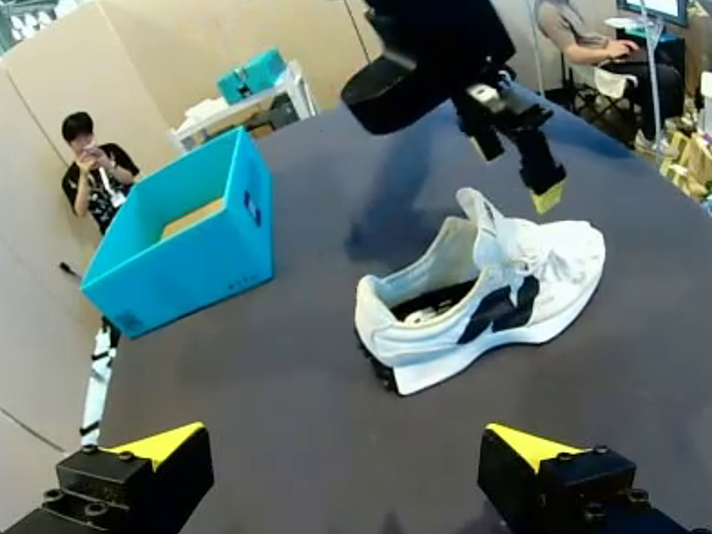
1. At what distance from the camera does the point at x=566, y=53 appear? Tell me briefly.
The point at x=566, y=53 sits about 155.1 centimetres away.
2. At what distance from the camera does the point at x=55, y=388 appear? Tell me briefly.
The point at x=55, y=388 sits about 136.2 centimetres away.
3. At what distance from the camera does the point at x=388, y=428 appear? Tell me briefly.
The point at x=388, y=428 sits about 35.1 centimetres away.
4. At what distance from the camera does the point at x=234, y=328 appear? Tell me briefly.
The point at x=234, y=328 sits about 52.7 centimetres away.
5. At what distance from the camera does the point at x=319, y=116 appear? Tell me briefly.
The point at x=319, y=116 sits about 104.5 centimetres away.
6. At what distance from the camera does the point at x=314, y=500 appear? Tell me briefly.
The point at x=314, y=500 sits about 31.6 centimetres away.
7. Camera distance of the point at x=645, y=317? Tell me briefly.
About 32.6 centimetres.
